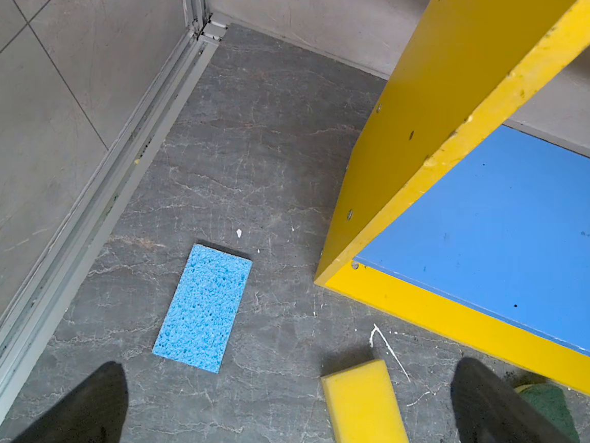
Vertical direction in the photo, the yellow sponge at (365, 414) to the blue sponge at (198, 323): up.
From the camera's view, relative to the blue sponge at (198, 323), the yellow sponge at (365, 414) is on the right.
